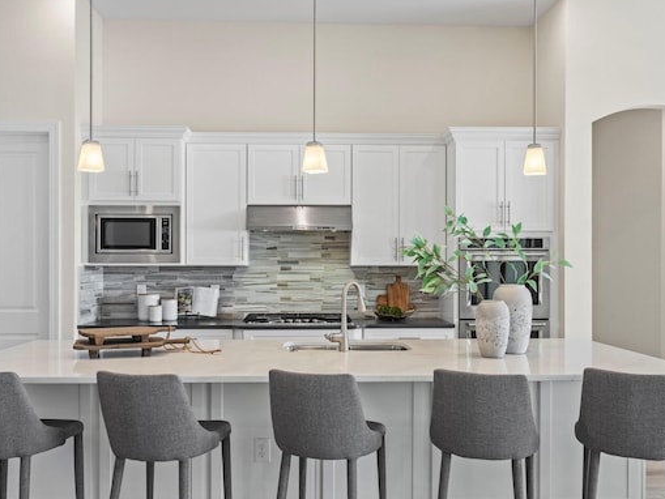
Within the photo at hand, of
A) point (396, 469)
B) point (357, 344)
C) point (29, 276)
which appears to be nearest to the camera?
point (396, 469)

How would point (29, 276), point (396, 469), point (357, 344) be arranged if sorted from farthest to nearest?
point (29, 276) > point (357, 344) > point (396, 469)

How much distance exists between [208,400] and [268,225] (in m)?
2.30

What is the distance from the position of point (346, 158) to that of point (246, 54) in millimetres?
1277

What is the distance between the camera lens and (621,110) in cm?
540

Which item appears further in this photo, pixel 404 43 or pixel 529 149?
pixel 404 43

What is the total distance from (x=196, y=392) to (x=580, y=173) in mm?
3414

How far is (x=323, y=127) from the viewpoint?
591 centimetres

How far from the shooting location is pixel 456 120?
6.00 meters

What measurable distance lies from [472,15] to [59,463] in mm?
4450

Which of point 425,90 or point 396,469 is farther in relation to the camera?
point 425,90

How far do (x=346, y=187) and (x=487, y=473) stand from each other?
271 centimetres

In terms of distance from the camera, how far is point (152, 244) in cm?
542

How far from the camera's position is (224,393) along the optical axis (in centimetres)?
333

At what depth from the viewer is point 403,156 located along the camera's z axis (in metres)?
5.59

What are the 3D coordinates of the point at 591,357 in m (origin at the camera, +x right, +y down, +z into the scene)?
(1.24, 0.52, 3.48)

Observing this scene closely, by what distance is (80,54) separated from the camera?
5234 millimetres

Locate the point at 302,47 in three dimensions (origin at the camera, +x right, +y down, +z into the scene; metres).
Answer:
(-0.25, -1.67, 5.92)

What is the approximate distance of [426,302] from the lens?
236 inches

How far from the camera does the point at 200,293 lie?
224 inches

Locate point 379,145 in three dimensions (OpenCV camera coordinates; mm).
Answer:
(365, -806, 5573)

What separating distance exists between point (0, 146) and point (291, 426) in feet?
11.8
